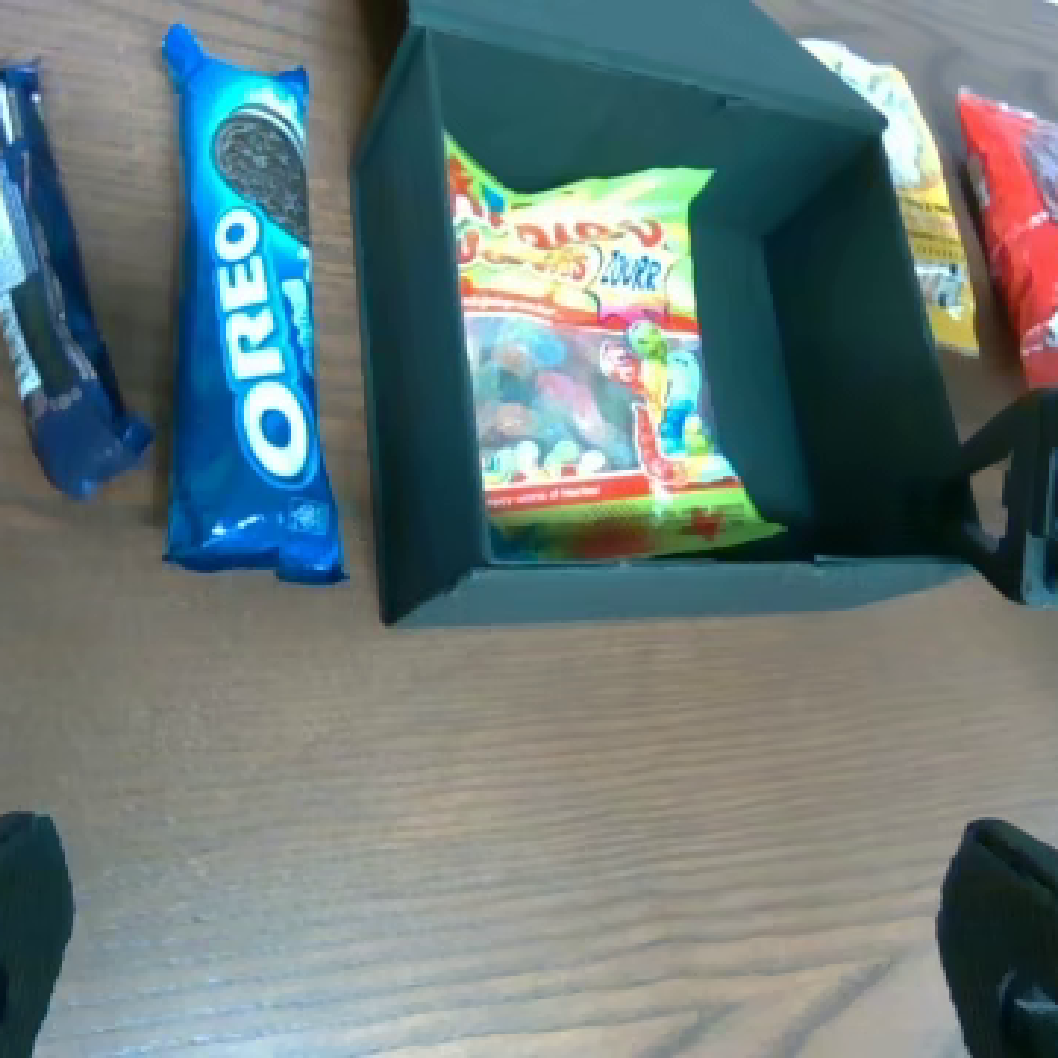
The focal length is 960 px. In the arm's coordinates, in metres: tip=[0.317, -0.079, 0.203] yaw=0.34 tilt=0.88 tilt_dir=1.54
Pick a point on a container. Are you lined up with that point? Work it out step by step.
Container: at (671, 583)
Where the gripper would land if lowered vertically: (199, 868)
Error right in the image ≈ 0.122 m
Error up in the image ≈ 0.085 m
Image right, in the arm's axes = (cos(yaw), sin(yaw)) = (cos(0.34), sin(0.34)) = (0.943, 0.333)
Image up, in the arm's axes = (-sin(yaw), cos(yaw)) = (-0.333, 0.943)
Move = error right × image right + error up × image up = 0.122 × (0.943, 0.333) + 0.085 × (-0.333, 0.943) = (0.087, 0.121) m
Target = tip + move = (0.317, -0.079) + (0.087, 0.121) = (0.404, 0.042) m
Distance to move = √(0.087² + 0.121²) = 0.149 m
Lined up (within 0.02 m)? 0.149 ≥ 0.02, so no
